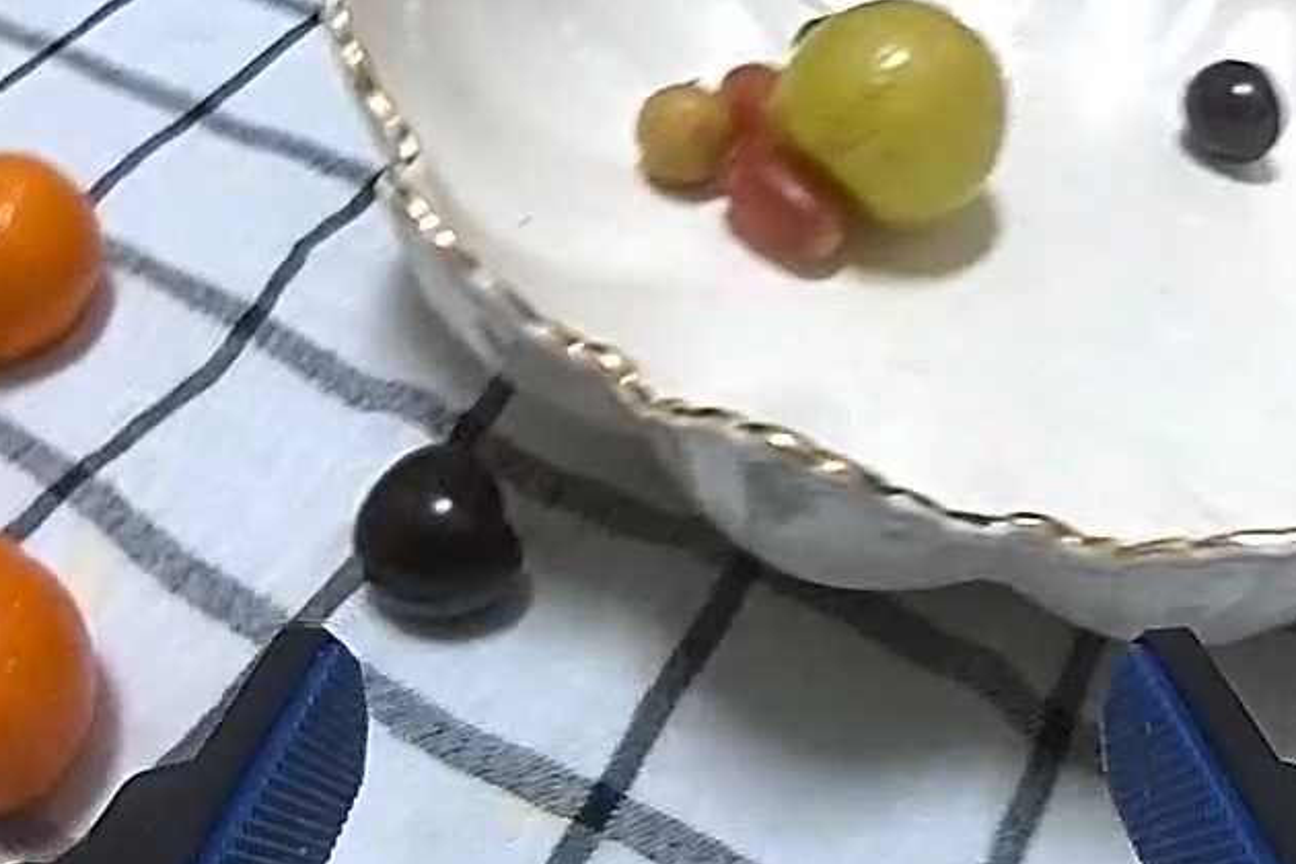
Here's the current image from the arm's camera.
Q1. Judging by true size rather than image size, which is smaller: the yellow-green round fruit at pixel column 893, row 99 or the blueberry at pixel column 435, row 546?
A1. the blueberry

Q2. right or left: to end up in the horizontal centre of the frame, which way does the yellow-green round fruit at pixel column 893, row 99 move?
A2. left

Q3. Toward which side of the frame must the yellow-green round fruit at pixel column 893, row 99 be moved to get to the blueberry? Say left or right.
A3. left

Q4. To reach the blueberry, which vertical direction in the picture must the white scalloped bowl at pixel column 1144, row 398 travel?
A4. down

Q5. Relative to the blueberry, which way is the white scalloped bowl at pixel column 1144, row 398 in the photo: right or left?
A5. right

Q6. Take the blueberry as the reference point: in the frame, is the yellow-green round fruit at pixel column 893, row 99 up or down from it?
A6. up

